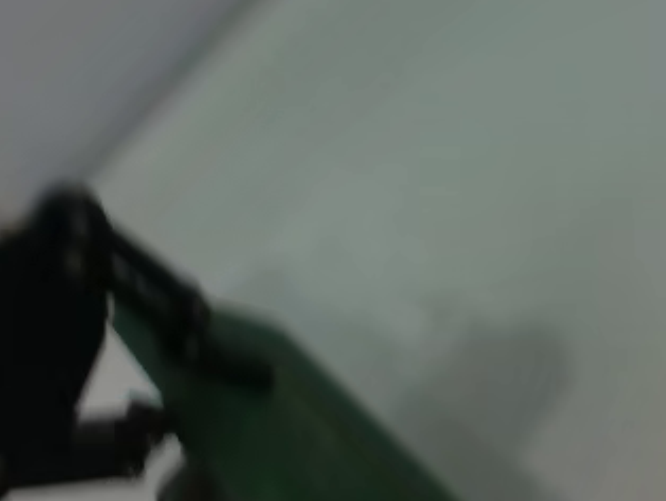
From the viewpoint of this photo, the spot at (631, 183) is 0.475 metres away.
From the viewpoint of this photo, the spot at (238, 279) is 0.599 metres away.
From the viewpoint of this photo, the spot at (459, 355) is 0.476 metres away.
